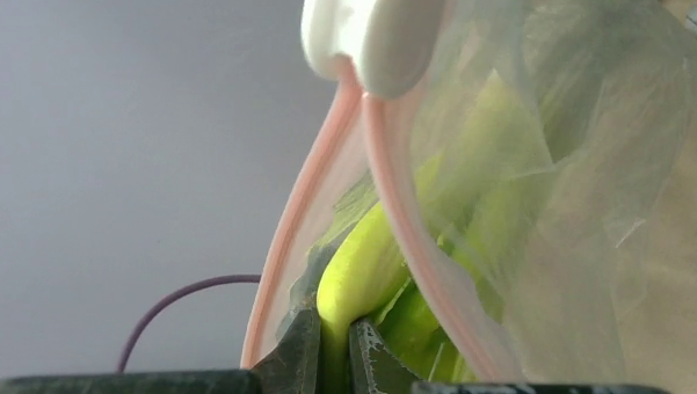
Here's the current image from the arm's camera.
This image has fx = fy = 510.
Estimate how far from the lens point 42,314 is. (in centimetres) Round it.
That's 57 cm.
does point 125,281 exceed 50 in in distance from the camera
No.
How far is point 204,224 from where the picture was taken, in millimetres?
Its depth is about 628 mm.
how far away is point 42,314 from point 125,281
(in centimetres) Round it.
I'd say 10 cm.
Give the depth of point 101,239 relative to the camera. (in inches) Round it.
Somewhere near 23 in.
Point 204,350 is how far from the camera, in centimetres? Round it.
About 67 cm from the camera.
